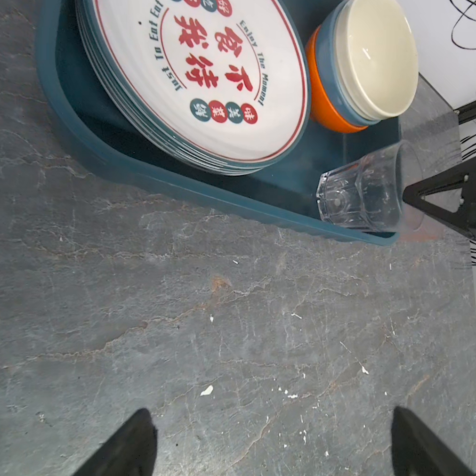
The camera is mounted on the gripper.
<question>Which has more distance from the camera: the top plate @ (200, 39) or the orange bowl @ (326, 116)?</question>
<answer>Probably the orange bowl.</answer>
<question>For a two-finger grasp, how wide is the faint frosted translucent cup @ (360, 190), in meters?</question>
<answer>roughly 0.092m</answer>
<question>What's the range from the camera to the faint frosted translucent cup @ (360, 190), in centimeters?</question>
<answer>About 31.5cm from the camera.</answer>
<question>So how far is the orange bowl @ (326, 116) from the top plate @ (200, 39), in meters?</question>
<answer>Around 0.143m.</answer>
